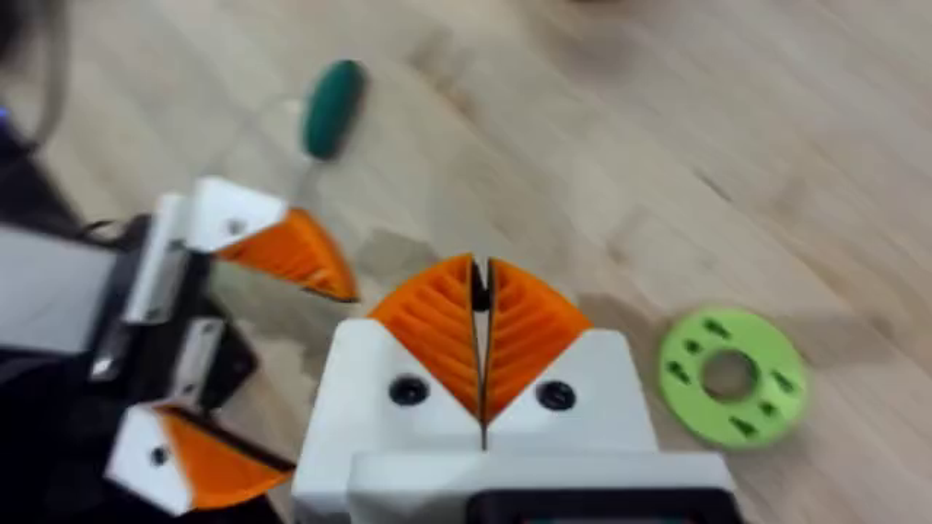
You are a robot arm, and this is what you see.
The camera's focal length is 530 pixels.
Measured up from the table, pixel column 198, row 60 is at 0 millimetres.
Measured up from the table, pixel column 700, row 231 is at 0 millimetres.
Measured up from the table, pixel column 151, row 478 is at 183 millimetres.
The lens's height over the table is 412 millimetres.
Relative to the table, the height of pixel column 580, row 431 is 313 millimetres.
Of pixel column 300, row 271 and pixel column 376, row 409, pixel column 376, row 409 is higher.
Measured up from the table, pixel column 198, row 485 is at 184 millimetres.
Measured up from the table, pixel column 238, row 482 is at 175 millimetres.
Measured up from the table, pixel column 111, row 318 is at 196 millimetres.
